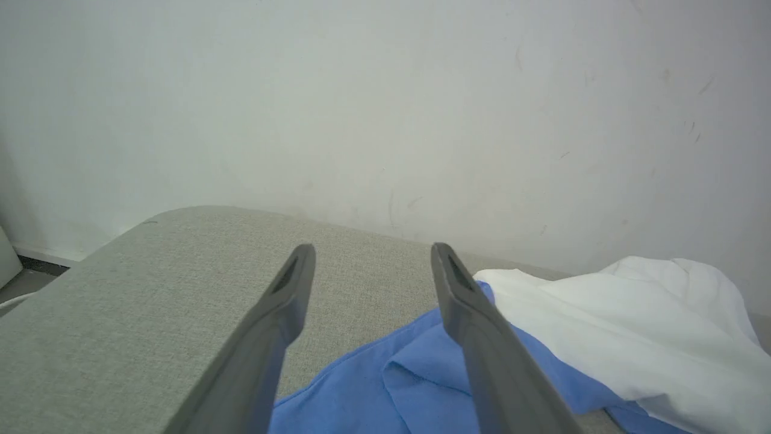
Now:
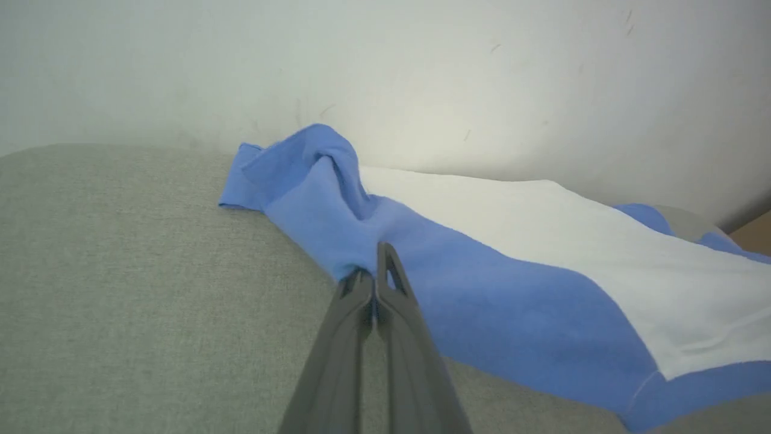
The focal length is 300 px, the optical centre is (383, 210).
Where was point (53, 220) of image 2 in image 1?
[213, 245]
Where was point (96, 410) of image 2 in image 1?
hidden
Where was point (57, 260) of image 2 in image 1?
[213, 268]
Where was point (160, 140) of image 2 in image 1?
[283, 215]
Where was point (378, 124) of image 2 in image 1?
[458, 213]
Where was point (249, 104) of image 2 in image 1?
[356, 191]
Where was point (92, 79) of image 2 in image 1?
[253, 165]
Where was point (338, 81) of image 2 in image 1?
[428, 175]
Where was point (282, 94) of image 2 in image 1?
[383, 184]
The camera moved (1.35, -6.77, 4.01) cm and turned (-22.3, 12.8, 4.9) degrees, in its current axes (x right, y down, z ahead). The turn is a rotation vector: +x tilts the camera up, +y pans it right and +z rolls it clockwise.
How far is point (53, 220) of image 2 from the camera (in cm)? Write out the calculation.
In image 1: (213, 245)
Lens distortion: too large to triangulate
Depth by eye ≈ 22.7 cm
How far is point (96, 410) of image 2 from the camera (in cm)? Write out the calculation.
In image 1: hidden, so can't triangulate
Depth by eye ≈ 15.0 cm
